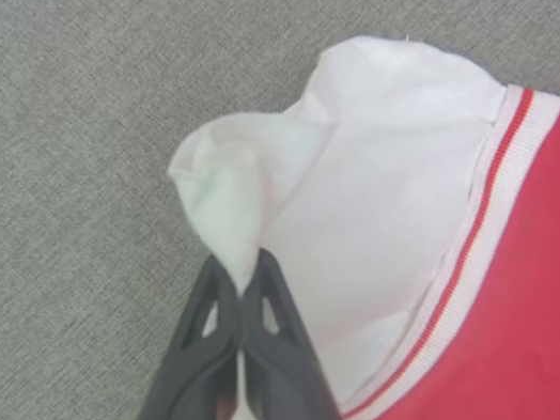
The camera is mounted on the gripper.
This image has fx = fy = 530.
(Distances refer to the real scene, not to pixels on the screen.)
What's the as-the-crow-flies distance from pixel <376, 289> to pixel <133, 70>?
about 12.1 cm
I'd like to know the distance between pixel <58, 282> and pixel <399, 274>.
about 12.0 cm
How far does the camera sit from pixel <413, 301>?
about 17.9 cm
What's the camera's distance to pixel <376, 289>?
about 17.7 cm
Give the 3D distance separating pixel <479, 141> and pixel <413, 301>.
about 6.1 cm
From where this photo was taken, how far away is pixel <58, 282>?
about 18.3 cm
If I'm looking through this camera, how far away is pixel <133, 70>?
about 19.7 cm
